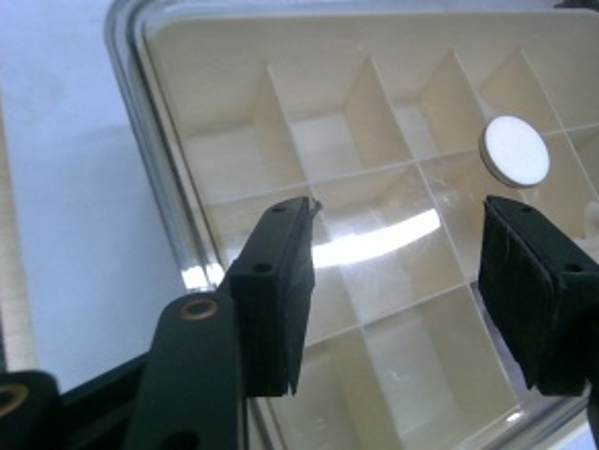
Input: If you number the objects in this photo along a horizontal line so that the plain white round knob gets a larger number than the lid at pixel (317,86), do you start counting from the right or left?
Output: left
Input: If the arm picks up the plain white round knob and sets it down on the lid, is its sideways motion in the image leftward?
Output: yes
